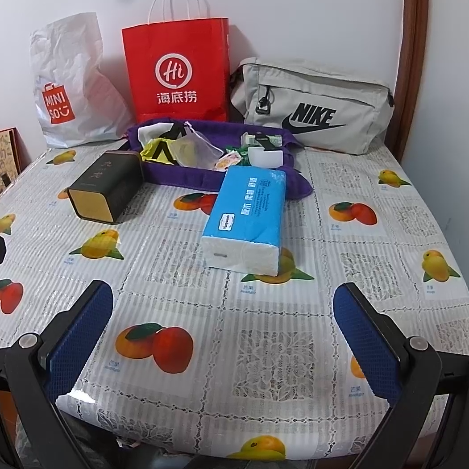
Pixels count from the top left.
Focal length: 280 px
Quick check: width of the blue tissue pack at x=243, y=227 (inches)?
roughly 3.4 inches
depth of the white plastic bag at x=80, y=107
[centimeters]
roughly 53.5 centimeters
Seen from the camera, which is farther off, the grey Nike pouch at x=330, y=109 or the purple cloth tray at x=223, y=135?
the purple cloth tray
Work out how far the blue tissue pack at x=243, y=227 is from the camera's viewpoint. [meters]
roughly 0.310 meters
